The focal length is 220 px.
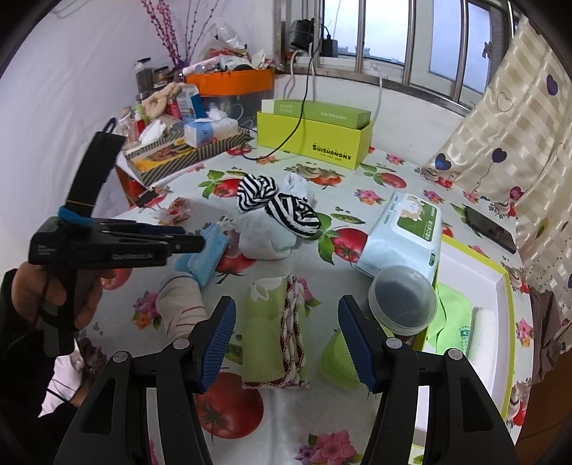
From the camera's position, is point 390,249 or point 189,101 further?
point 189,101

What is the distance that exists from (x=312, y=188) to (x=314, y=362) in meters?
0.299

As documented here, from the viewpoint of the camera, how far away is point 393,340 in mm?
74

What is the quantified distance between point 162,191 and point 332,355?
0.429 metres

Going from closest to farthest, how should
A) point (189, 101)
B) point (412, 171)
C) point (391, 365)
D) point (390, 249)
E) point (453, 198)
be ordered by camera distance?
1. point (391, 365)
2. point (390, 249)
3. point (453, 198)
4. point (412, 171)
5. point (189, 101)

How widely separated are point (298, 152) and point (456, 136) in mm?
416

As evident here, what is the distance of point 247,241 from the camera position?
0.859ft

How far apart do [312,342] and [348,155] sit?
39.5 cm

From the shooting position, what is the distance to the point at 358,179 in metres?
0.428

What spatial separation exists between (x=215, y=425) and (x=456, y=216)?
53.1 centimetres

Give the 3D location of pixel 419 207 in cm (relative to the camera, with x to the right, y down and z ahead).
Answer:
(17.9, -4.8, 25.3)

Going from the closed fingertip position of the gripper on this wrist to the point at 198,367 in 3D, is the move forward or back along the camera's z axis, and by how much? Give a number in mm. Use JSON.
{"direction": "back", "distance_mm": 63}

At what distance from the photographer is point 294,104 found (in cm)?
42.8

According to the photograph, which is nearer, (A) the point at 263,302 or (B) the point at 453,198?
(A) the point at 263,302

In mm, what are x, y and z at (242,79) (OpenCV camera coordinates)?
(-123, -469, 496)

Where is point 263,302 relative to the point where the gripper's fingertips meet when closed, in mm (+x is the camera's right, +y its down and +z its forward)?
(-22, 20, 73)

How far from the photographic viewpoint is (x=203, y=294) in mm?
239

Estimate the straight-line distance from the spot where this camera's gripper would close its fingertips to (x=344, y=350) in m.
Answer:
0.059

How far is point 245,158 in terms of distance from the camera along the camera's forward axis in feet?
1.600

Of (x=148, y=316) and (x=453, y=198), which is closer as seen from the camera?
(x=148, y=316)

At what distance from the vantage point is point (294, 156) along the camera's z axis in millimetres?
498

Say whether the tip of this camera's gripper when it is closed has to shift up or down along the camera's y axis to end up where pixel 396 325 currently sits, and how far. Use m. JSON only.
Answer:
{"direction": "down", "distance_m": 0.030}

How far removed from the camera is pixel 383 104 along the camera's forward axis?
468 mm

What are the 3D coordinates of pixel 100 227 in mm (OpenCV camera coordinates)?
(-169, -14, 148)

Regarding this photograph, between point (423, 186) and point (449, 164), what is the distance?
114mm

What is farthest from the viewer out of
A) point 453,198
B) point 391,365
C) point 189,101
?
point 189,101

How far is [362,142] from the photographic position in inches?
17.27
